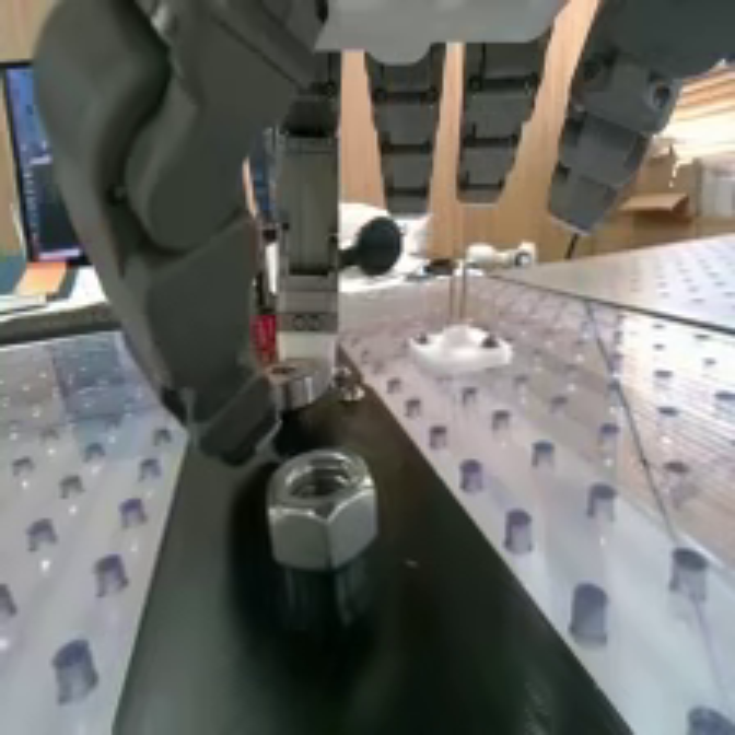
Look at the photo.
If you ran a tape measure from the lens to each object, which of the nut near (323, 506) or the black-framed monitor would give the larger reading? the black-framed monitor
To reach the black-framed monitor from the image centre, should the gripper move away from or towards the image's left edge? towards
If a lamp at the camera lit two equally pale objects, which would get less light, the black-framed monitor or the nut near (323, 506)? the black-framed monitor
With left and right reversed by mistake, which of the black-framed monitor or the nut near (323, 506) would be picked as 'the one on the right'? the black-framed monitor
